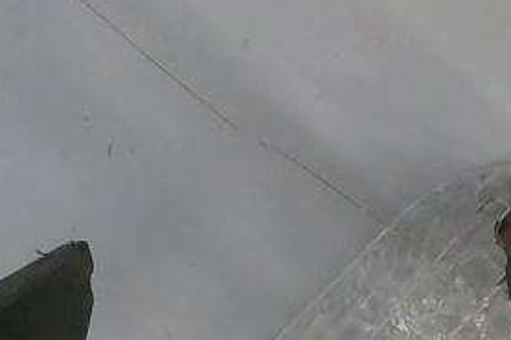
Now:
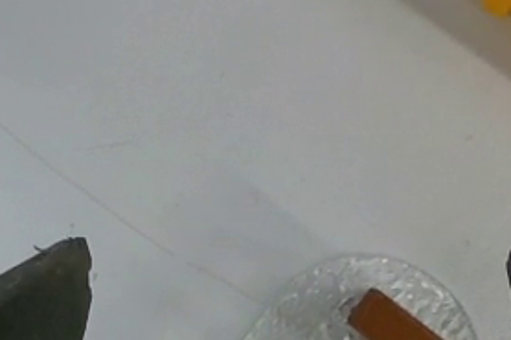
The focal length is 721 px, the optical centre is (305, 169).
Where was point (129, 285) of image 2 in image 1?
[167, 169]
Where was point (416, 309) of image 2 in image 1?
out of view
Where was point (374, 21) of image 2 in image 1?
out of view
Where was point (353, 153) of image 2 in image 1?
out of view
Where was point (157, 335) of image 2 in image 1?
[209, 248]
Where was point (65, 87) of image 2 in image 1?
out of view
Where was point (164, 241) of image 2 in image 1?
[223, 104]
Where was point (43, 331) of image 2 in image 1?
on the gripper
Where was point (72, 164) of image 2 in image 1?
out of view
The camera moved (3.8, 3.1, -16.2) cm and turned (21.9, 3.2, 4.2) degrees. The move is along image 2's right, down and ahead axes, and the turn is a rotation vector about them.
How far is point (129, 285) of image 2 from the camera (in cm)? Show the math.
Match in image 1: (167, 169)
Lens distortion: small
Without the rotation = (167, 169) rotated by (-21.9, -3.2, -4.2) degrees = (122, 474)
Disparity in y = 474 - 285 = 189 px
Pixels from centre = 474 - 169 = 305 px
Depth = (focal length * move down - pixels from centre * move ahead) / disparity = (721 * 3.1 - 305 * (-16.2)) / 189 = (2235.1 - (-4941)) / 189 = 7176.1 / 189 = 38.0 cm
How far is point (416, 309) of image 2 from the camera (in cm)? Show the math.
Match in image 1: out of view, so can't triangulate
Depth by eye ≈ 36.7 cm
